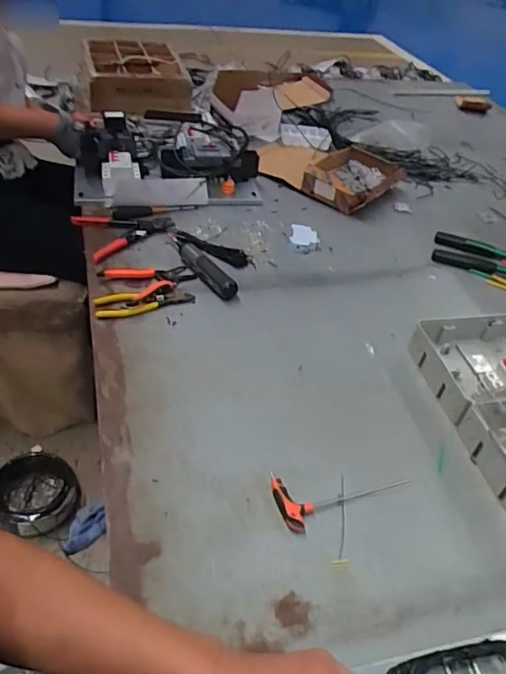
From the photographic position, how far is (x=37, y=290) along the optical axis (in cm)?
117.0

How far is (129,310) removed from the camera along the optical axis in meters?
0.87

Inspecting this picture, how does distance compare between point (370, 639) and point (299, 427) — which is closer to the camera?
point (370, 639)

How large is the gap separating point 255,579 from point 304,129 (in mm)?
1178

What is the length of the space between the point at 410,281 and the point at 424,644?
0.66 meters

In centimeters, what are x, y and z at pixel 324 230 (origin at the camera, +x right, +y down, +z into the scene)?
(14.8, -22.1, 111.8)

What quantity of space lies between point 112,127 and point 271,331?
0.59 m

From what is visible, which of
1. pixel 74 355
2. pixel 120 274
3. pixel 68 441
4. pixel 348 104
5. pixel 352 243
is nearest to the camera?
pixel 120 274

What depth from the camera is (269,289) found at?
3.181ft

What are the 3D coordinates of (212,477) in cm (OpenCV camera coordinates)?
(-5.2, 17.8, 68.3)

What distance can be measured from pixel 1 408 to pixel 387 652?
1.11 meters

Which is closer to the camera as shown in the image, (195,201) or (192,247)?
(192,247)

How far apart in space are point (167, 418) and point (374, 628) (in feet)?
1.19

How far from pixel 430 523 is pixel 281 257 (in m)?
0.56

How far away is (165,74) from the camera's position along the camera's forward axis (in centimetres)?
144.6

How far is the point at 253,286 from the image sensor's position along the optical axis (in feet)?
3.18

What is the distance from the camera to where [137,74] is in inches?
55.40

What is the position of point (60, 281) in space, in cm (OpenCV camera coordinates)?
(-42.8, -12.3, 119.7)

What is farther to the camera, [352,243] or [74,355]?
[74,355]

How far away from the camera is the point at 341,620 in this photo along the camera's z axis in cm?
57.0

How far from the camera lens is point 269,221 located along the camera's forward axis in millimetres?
1150

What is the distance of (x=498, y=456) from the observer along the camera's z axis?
2.298 feet

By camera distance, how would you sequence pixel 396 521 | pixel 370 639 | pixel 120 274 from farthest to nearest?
pixel 120 274 > pixel 396 521 > pixel 370 639
